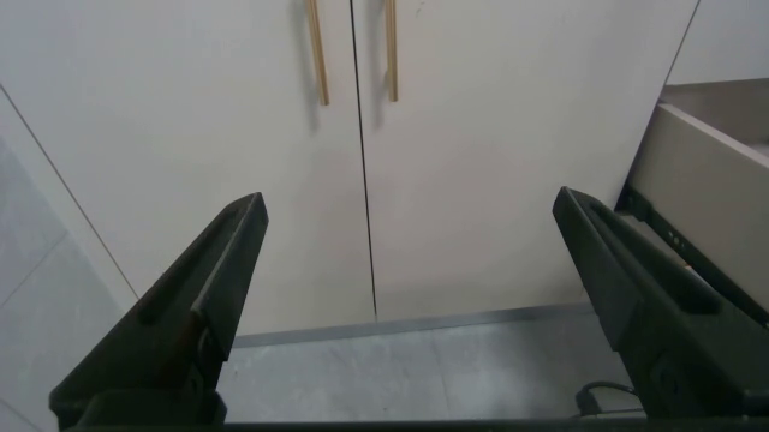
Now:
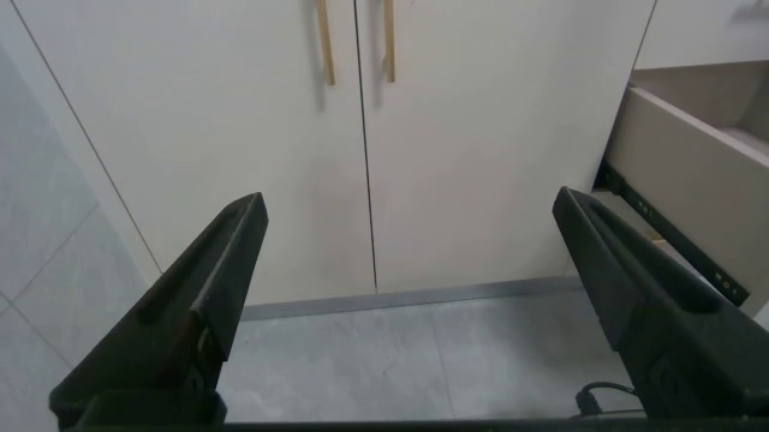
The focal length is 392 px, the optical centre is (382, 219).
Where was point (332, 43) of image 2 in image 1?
[326, 57]
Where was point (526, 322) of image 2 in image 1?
[537, 349]
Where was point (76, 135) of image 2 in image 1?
[36, 159]
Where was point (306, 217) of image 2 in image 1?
[299, 245]
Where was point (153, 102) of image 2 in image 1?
[122, 123]
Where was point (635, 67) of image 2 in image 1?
[667, 82]
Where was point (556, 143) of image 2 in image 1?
[576, 164]
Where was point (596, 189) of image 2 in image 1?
[618, 211]
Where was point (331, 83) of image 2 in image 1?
[324, 102]
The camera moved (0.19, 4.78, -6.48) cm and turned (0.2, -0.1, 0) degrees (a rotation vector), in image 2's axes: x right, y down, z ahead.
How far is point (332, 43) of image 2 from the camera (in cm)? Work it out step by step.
In image 1: (326, 57)
Lens distortion: small
With the camera's turn undone = (326, 57) rotated by (-0.2, 0.1, 0) degrees = (327, 59)
Shift in y = 59 - 43 = 16 px
Pixels from centre = 59 - 219 = -160 px
Depth = (focal length * move down - pixels from centre * move ahead) / shift = (392 * 4.78 - (-160) * (-6.48)) / 16 = (1873.76 - 1036.8) / 16 = 836.96 / 16 = 52.3 cm
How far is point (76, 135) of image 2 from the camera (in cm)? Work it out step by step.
In image 1: (36, 159)
Lens distortion: small
With the camera's turn undone = (36, 159) rotated by (-0.2, 0.1, 0) degrees = (37, 160)
Shift in x = 37 - 76 = -39 px
Pixels from centre = 37 - 382 = -345 px
Depth = (focal length * move right - pixels from centre * move ahead) / shift = (392 * 0.19 - (-345) * (-6.48)) / (-39) = (74.48 - 2235.6) / (-39) = -2161.12 / (-39) = 55.4 cm
